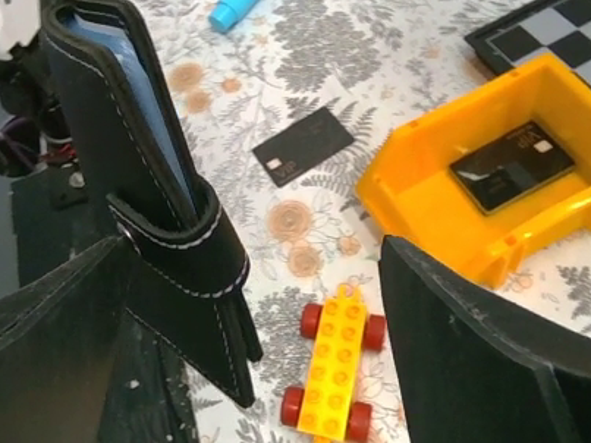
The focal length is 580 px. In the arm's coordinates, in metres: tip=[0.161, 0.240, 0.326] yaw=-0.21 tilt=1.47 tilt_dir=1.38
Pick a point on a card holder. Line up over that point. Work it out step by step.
Card holder: pixel (148, 195)
Going straight down, the gripper lands at: (346, 441)
Error right in the picture ≈ -0.016 m
Error up in the picture ≈ -0.001 m
Picture right, in the arm's axes = (cos(yaw), sin(yaw)) = (cos(-0.21), sin(-0.21)) = (0.978, -0.208)
Picture up, in the arm's axes = (-sin(yaw), cos(yaw)) = (0.208, 0.978)
Move = error right × picture right + error up × picture up = -0.016 × (0.978, -0.208) + (-0.001) × (0.208, 0.978) = (-0.016, 0.002) m
New position = tip + move = (0.161, 0.240) + (-0.016, 0.002) = (0.145, 0.242) m
Length of the move = √((-0.016)² + 0.002²) = 0.016 m
Lined up already (within 0.02 m)? 0.016 < 0.02, so yes
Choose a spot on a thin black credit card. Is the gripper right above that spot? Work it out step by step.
Thin black credit card: pixel (318, 137)
Going straight down, the gripper lands at: (346, 441)
Error right in the picture ≈ -0.006 m
Error up in the picture ≈ 0.269 m
Picture right, in the arm's axes = (cos(yaw), sin(yaw)) = (cos(-0.21), sin(-0.21)) = (0.978, -0.208)
Picture up, in the arm's axes = (-sin(yaw), cos(yaw)) = (0.208, 0.978)
Move = error right × picture right + error up × picture up = -0.006 × (0.978, -0.208) + 0.269 × (0.208, 0.978) = (0.050, 0.264) m
New position = tip + move = (0.161, 0.240) + (0.050, 0.264) = (0.211, 0.504) m
Length of the move = √(0.050² + 0.264²) = 0.269 m
Lined up (within 0.02 m)? 0.269 ≥ 0.02, so no
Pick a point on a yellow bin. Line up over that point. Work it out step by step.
Yellow bin: pixel (409, 189)
Going straight down, the gripper lands at: (346, 441)
Error right in the picture ≈ 0.068 m
Error up in the picture ≈ 0.200 m
Picture right, in the arm's axes = (cos(yaw), sin(yaw)) = (cos(-0.21), sin(-0.21)) = (0.978, -0.208)
Picture up, in the arm's axes = (-sin(yaw), cos(yaw)) = (0.208, 0.978)
Move = error right × picture right + error up × picture up = 0.068 × (0.978, -0.208) + 0.200 × (0.208, 0.978) = (0.108, 0.181) m
New position = tip + move = (0.161, 0.240) + (0.108, 0.181) = (0.269, 0.421) m
Length of the move = √(0.108² + 0.181²) = 0.211 m
Lined up already (within 0.02 m)? 0.211 ≥ 0.02, so no
